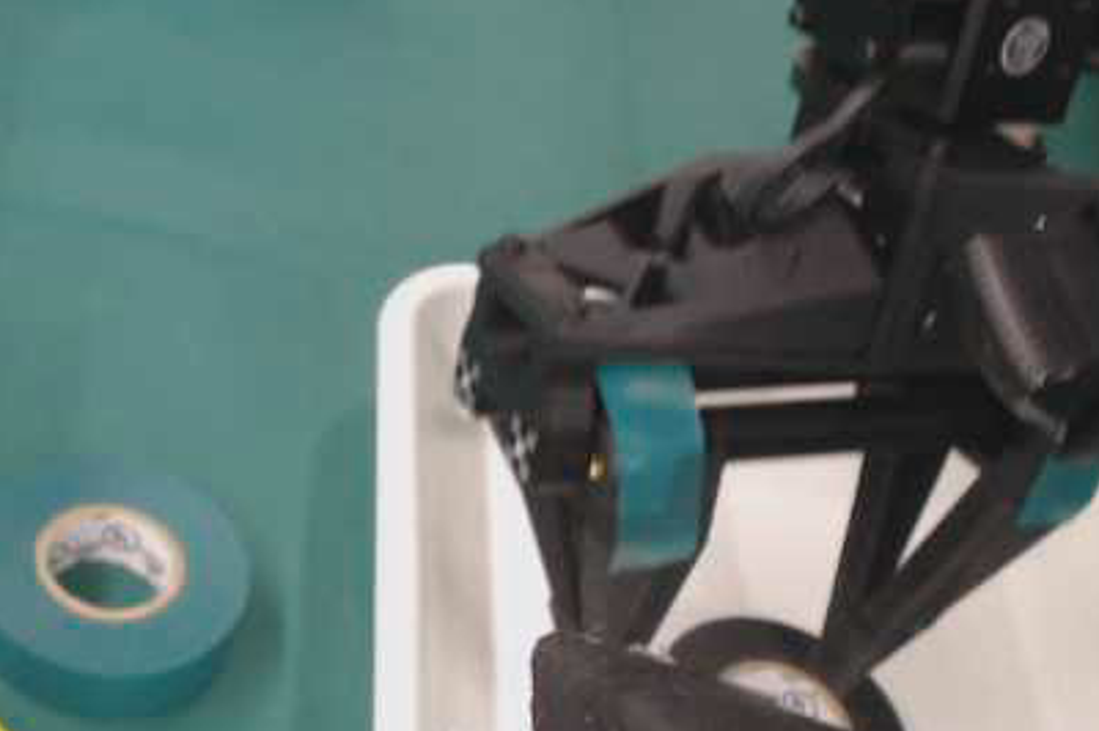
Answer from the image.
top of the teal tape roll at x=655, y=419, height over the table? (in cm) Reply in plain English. It reaches 14.3 centimetres.
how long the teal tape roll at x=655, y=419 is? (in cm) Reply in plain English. It's 3.9 centimetres long.
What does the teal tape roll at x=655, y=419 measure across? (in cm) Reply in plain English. 1.5 centimetres, roughly.
